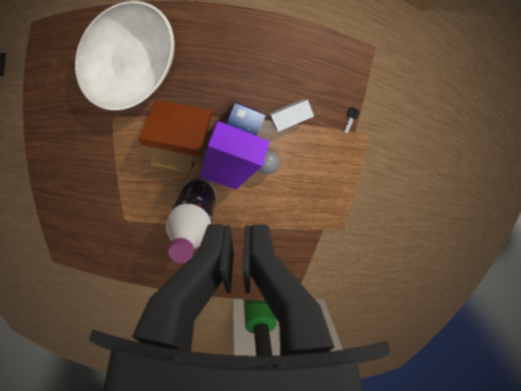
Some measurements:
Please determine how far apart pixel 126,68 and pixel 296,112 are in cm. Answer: 29.2 centimetres
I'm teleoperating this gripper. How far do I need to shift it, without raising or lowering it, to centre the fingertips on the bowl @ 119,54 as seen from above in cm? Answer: 22.9 centimetres
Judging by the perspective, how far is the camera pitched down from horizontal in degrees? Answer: 64 degrees
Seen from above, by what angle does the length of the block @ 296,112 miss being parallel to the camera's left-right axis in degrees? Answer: 24 degrees
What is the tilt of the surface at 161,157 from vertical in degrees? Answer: 90 degrees
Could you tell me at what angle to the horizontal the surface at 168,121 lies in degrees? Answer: 46 degrees
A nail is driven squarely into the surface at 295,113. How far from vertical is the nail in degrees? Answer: 0 degrees
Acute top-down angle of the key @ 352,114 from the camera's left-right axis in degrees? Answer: 71 degrees
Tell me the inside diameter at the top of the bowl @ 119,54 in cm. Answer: 16.7 centimetres
